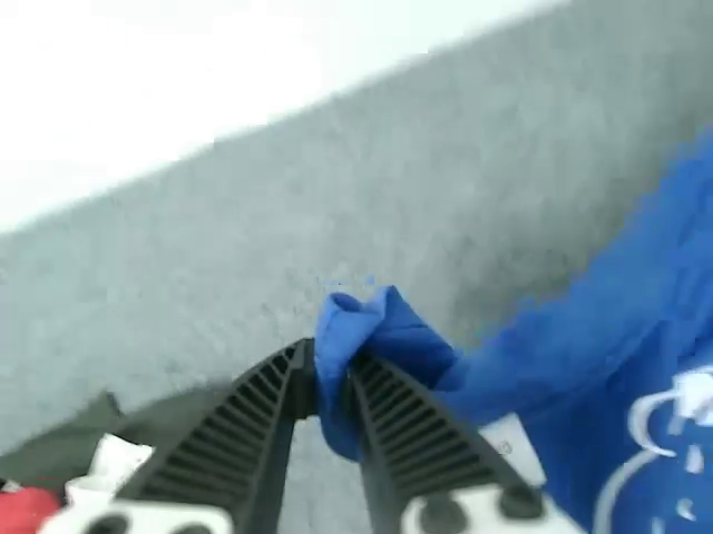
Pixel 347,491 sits 294 mm from the camera.
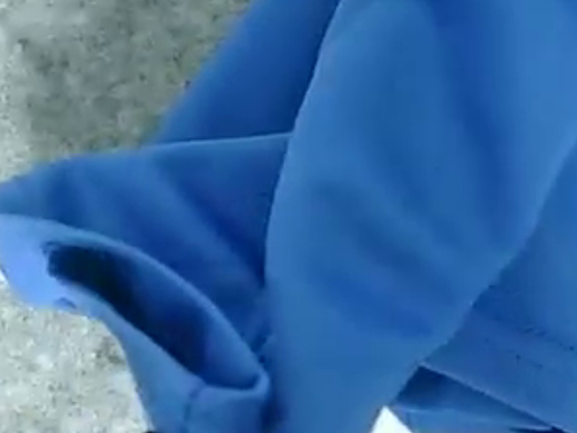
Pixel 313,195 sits 145 mm from the camera.
